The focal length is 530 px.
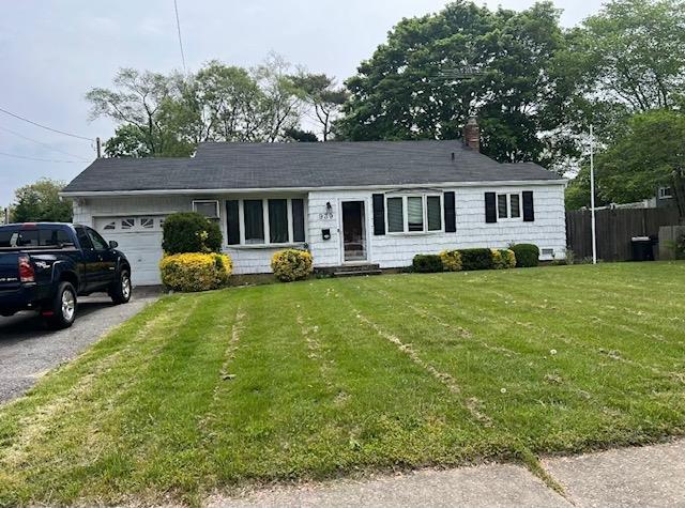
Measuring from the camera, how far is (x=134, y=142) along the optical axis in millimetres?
40500

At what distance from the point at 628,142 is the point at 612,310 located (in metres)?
12.9

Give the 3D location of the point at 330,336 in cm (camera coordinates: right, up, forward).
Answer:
(-15, -102, 654)

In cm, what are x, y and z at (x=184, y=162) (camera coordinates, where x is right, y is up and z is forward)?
(-546, 318, 1833)

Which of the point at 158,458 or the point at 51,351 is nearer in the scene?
the point at 158,458

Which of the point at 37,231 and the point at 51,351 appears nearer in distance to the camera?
the point at 51,351

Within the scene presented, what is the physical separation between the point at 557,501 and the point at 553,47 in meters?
30.7

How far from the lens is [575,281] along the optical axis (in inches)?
463

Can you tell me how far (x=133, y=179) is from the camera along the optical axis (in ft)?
53.3

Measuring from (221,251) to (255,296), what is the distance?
16.2 ft

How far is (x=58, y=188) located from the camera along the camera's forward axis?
56438 mm

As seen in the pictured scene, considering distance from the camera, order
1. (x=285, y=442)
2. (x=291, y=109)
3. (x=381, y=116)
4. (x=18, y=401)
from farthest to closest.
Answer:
(x=291, y=109), (x=381, y=116), (x=18, y=401), (x=285, y=442)

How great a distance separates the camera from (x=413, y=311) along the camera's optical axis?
322 inches

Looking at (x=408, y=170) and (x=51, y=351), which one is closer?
(x=51, y=351)

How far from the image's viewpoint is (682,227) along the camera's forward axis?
18.1 m

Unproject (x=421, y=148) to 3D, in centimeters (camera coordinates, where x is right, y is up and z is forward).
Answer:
(308, 415, 2073)

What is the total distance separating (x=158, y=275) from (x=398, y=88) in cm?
1926

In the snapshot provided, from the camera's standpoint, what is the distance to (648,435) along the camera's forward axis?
136 inches

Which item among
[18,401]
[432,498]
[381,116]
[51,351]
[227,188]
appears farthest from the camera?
[381,116]

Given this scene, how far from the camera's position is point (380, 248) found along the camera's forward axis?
1697cm

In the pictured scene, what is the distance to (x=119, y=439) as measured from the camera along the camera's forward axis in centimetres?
357

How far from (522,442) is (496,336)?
2.86 meters

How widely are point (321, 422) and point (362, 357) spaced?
1.72 meters
